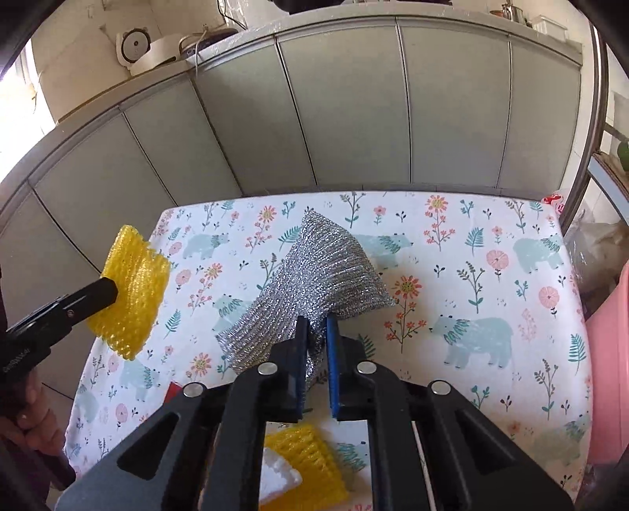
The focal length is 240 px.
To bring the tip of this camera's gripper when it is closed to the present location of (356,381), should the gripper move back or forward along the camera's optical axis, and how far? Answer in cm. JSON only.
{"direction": "back", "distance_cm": 5.4}

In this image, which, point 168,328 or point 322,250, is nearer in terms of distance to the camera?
point 322,250

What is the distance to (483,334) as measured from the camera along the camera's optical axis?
5.23 inches

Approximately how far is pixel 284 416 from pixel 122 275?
13.3cm

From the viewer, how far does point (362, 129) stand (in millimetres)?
771

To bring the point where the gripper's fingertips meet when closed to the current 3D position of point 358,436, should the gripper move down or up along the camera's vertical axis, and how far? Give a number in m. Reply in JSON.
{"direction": "down", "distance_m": 0.070}

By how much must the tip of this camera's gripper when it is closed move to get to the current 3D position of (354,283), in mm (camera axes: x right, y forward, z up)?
(22, 11, 22)

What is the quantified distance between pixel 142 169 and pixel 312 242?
71.6cm

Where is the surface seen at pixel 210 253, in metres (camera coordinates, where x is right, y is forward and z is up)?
(-0.114, 0.246, 0.006)

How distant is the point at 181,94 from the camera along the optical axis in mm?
642

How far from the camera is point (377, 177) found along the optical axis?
3.013 feet

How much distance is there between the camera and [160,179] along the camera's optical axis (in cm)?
64.6

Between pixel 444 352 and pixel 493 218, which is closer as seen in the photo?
pixel 444 352

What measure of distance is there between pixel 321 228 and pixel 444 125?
31.85 inches

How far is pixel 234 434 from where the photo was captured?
1.89 inches

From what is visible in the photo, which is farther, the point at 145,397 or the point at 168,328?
the point at 168,328

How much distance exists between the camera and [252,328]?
0.487 ft

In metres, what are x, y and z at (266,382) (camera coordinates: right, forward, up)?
(-0.016, 0.073, -0.041)

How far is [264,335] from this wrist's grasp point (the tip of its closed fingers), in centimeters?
3.7

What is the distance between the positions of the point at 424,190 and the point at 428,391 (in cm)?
100.3

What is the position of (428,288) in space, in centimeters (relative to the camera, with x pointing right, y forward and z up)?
(8.5, 16.7, -2.2)

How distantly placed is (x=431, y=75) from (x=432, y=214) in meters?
0.697

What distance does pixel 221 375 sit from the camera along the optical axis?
0.158 m

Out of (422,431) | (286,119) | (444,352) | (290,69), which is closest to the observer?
(422,431)

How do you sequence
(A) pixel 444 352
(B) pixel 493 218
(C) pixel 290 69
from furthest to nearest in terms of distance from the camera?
(C) pixel 290 69 → (B) pixel 493 218 → (A) pixel 444 352

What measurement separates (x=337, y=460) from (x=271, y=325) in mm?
96

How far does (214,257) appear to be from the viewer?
240 millimetres
